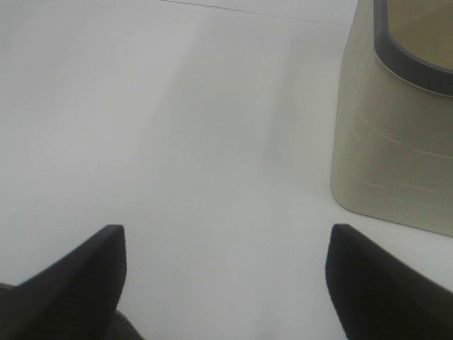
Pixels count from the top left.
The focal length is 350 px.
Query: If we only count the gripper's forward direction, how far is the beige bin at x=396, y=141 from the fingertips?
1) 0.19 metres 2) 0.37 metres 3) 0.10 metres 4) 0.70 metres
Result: 1)
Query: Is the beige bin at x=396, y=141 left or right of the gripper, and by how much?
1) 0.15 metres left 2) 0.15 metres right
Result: 2)
